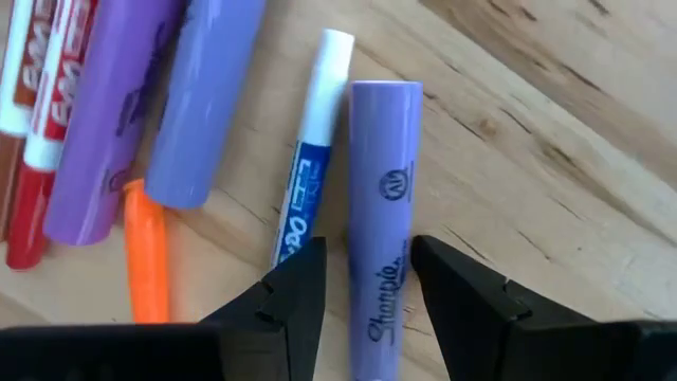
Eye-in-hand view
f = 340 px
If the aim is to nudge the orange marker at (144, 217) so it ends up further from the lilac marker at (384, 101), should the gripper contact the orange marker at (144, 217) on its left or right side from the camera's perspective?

right

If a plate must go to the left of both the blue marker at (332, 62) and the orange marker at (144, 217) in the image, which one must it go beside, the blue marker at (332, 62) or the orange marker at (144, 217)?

the orange marker

